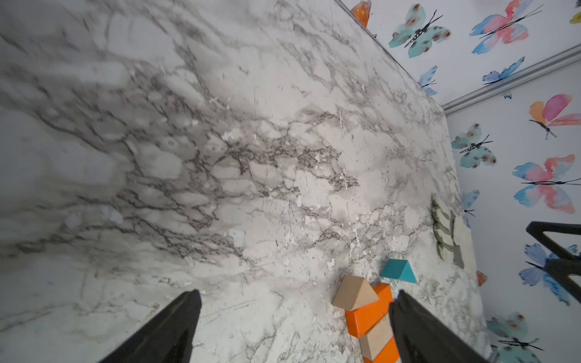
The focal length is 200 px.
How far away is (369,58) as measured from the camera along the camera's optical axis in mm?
437

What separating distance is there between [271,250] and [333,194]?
0.117 m

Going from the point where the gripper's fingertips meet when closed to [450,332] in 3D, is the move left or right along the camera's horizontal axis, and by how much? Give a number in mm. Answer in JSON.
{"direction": "right", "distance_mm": 53}

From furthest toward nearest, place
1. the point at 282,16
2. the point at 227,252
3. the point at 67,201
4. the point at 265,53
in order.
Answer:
the point at 282,16, the point at 265,53, the point at 227,252, the point at 67,201

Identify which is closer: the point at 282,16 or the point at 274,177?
the point at 274,177

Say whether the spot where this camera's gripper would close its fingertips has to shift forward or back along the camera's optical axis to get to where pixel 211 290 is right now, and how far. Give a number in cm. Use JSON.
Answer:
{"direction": "forward", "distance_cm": 7.2}

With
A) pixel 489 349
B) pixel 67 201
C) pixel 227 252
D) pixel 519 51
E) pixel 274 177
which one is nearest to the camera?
pixel 67 201

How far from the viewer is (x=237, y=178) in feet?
0.657

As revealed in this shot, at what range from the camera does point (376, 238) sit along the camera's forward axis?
0.317 metres

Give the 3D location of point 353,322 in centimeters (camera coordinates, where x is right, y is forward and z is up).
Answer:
(7.0, 23.5, -14.8)

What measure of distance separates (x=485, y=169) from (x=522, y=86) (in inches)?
9.54

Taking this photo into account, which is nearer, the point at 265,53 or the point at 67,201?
the point at 67,201

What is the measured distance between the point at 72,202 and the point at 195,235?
7.8 cm

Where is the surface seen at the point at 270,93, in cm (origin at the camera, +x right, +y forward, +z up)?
(-2.7, 24.5, 10.4)

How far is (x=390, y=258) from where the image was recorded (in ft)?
1.075

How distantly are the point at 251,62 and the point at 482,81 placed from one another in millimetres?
771

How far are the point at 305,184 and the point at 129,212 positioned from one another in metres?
0.170

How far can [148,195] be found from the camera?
154mm

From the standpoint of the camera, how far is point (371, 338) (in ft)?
0.801

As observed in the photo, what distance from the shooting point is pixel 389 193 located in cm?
36.6

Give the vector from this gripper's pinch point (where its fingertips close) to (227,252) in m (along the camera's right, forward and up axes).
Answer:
(-0.058, 0.085, -0.006)

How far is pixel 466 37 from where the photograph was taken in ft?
1.638

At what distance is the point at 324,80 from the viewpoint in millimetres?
316

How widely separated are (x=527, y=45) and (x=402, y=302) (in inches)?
32.36

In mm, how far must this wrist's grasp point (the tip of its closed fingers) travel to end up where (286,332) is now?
133

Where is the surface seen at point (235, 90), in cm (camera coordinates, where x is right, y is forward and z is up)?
(-6.1, 21.7, 9.4)

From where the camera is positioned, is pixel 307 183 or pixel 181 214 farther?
pixel 307 183
